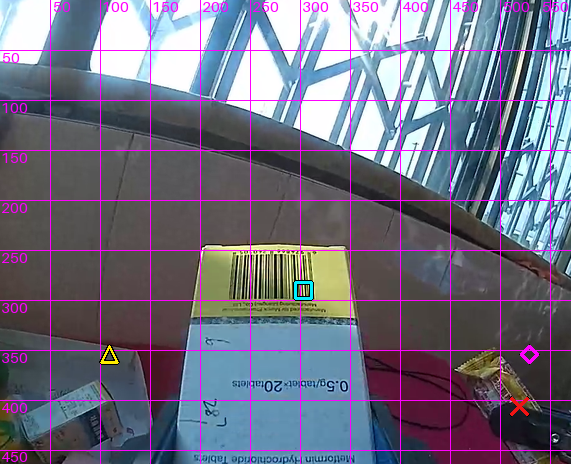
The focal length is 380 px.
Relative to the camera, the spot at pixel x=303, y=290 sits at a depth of 0.129 m.
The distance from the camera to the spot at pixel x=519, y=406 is 0.157 m.
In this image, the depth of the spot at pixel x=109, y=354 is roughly 0.347 m.
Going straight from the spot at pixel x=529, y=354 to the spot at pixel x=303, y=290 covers 1.408 m.
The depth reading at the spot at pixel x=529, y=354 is 1.144 m.
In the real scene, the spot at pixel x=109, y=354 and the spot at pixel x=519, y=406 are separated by 0.361 m, point to point.
